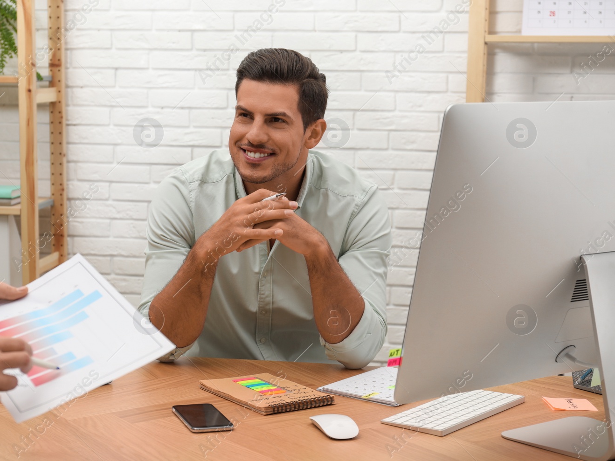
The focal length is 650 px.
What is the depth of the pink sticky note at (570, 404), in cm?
114.6
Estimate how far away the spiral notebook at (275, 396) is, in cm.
113.1
